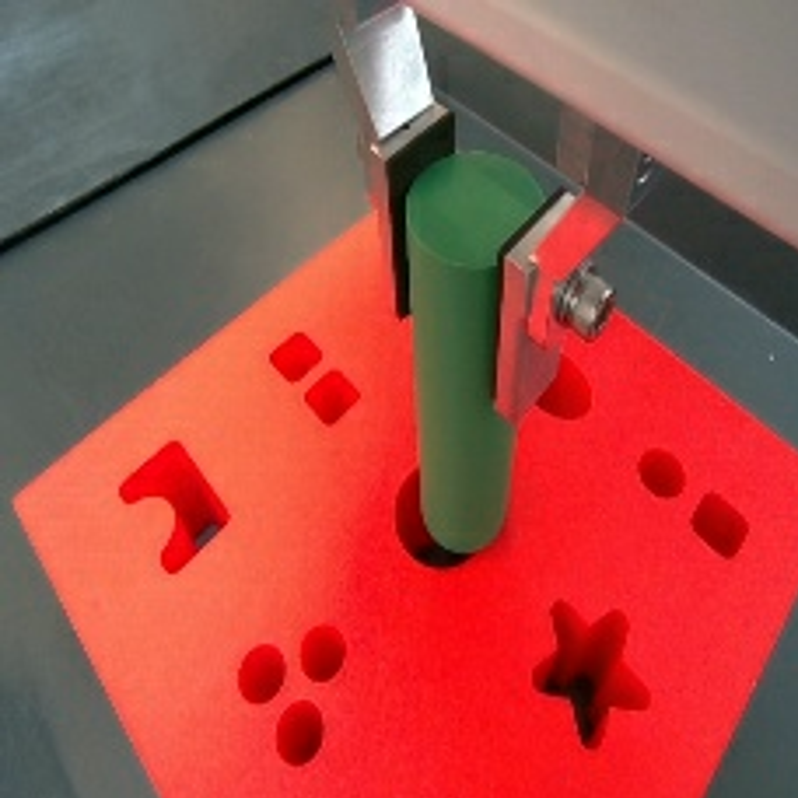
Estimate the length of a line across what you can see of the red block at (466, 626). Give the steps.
Real size ~ 24.6 cm
Endpoints: (81, 445), (724, 747)
Size in pixels = sqrt((724 - 81)**2 + (747 - 445)**2) = 710 px
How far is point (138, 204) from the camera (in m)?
0.367
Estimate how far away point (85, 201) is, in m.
0.366
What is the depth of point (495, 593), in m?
0.190
